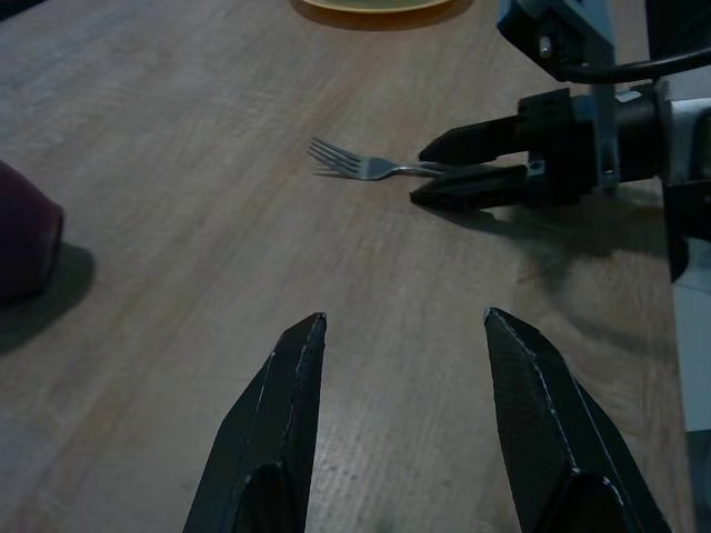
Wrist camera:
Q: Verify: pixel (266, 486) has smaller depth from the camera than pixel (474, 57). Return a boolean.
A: True
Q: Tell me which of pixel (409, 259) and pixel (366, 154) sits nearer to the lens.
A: pixel (409, 259)
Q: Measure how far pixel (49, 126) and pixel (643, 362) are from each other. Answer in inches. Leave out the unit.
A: 17.1
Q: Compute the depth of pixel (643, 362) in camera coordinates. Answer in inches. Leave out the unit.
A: 8.9
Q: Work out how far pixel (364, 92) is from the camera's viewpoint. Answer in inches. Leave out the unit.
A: 14.8
